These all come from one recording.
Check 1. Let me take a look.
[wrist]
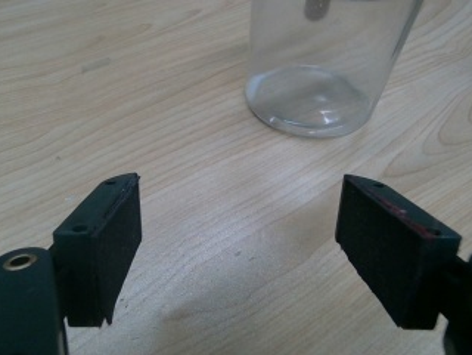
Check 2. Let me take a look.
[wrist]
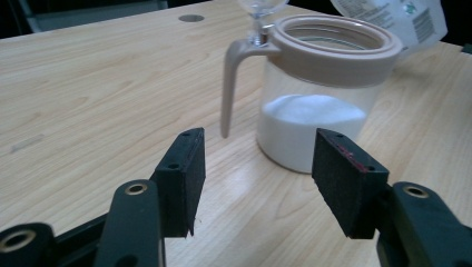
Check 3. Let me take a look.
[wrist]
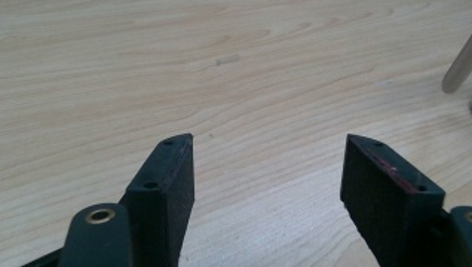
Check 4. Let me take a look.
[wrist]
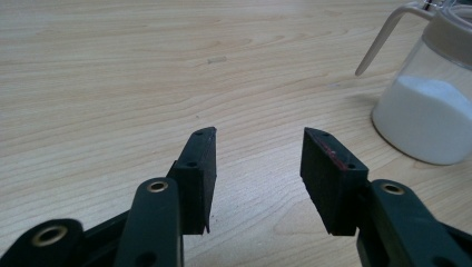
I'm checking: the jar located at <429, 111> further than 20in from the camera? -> no
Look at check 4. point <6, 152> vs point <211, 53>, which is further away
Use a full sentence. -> Looking at point <6, 152> and point <211, 53>, the one further back is point <211, 53>.
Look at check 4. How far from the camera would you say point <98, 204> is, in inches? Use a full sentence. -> The depth at point <98, 204> is 6.3in.
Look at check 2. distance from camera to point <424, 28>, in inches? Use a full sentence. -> Along the camera's viewing axis, point <424, 28> is 11.0in out.
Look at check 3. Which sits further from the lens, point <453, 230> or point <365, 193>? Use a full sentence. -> Between point <365, 193> and point <453, 230>, the more distant from the lens is point <365, 193>.
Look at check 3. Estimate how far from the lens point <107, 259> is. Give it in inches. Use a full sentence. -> From the look of it, point <107, 259> is 2.2in from the camera.
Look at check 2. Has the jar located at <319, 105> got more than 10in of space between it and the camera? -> no
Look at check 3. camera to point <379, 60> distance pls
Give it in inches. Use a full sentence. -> The z-distance from the camera to point <379, 60> is 11.2in.
